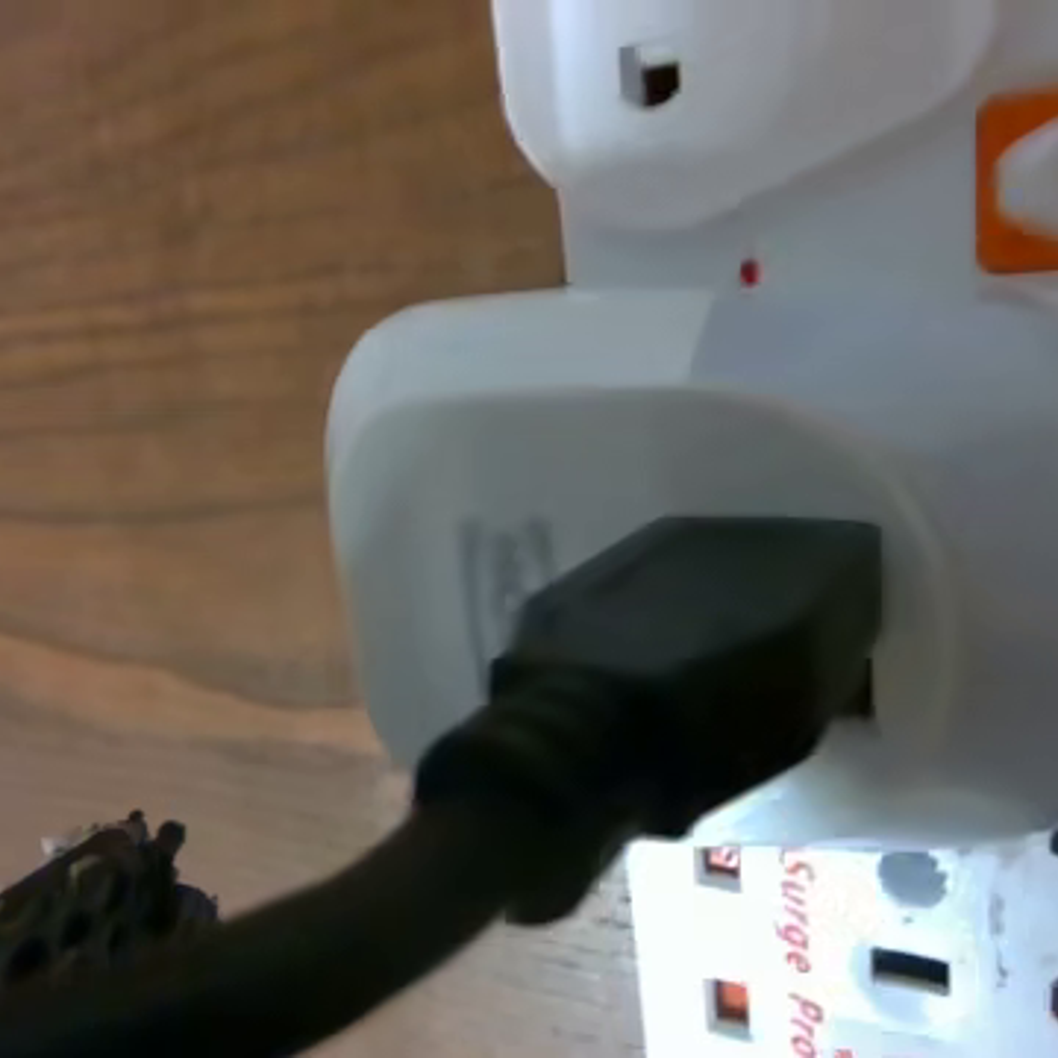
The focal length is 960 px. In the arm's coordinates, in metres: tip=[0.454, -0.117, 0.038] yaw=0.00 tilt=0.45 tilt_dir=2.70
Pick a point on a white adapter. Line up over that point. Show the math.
White adapter: at (556, 415)
Going straight down, the gripper lands at: (729, 689)
Gap right in the image ≈ 0.002 m
Gap up in the image ≈ 0.048 m
Image right, in the arm's axes = (cos(yaw), sin(yaw)) = (cos(0.00), sin(0.00)) = (1.000, 0.000)
Image up, in the arm's axes = (-sin(yaw), cos(yaw)) = (0.000, 1.000)
Move = gap right × image right + gap up × image up = 0.002 × (1.000, 0.000) + 0.048 × (0.000, 1.000) = (0.002, 0.048) m
New position = tip + move = (0.454, -0.117) + (0.002, 0.048) = (0.456, -0.069) m
Distance to move = √(0.002² + 0.048²) = 0.048 m
Lined up already (within 0.02 m)? 0.048 ≥ 0.02, so no
